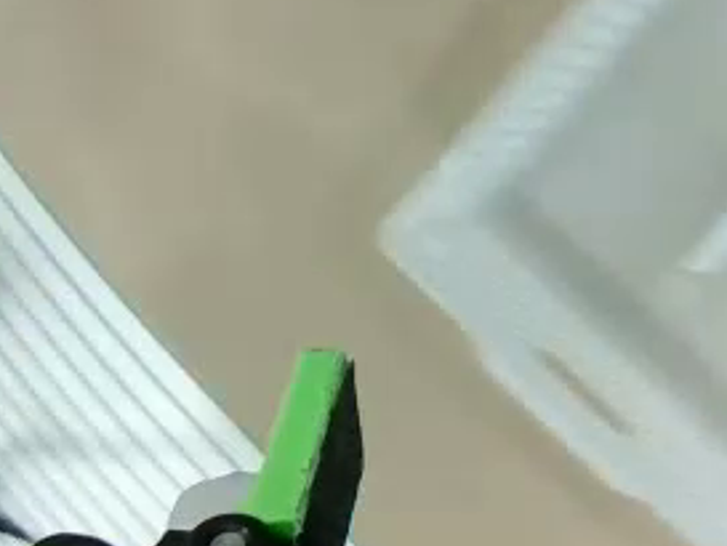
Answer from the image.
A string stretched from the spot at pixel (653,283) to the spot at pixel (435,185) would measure 11.5 cm.
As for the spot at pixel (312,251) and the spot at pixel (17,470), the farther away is the spot at pixel (17,470).
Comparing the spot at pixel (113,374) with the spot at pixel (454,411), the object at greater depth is the spot at pixel (113,374).
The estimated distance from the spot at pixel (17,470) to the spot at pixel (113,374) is 17.3 cm.
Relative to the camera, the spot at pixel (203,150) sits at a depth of 51.5 cm.
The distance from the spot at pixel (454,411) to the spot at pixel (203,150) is 19.0 cm.
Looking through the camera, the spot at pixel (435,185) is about 39.0 cm away.
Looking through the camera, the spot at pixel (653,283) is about 42.3 cm away.
